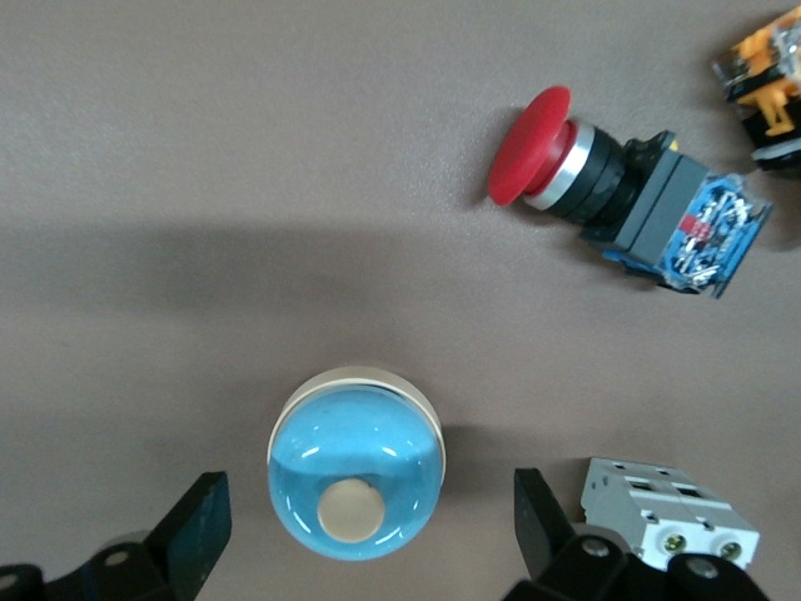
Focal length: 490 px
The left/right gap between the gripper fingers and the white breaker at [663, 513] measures 0.093 m right.
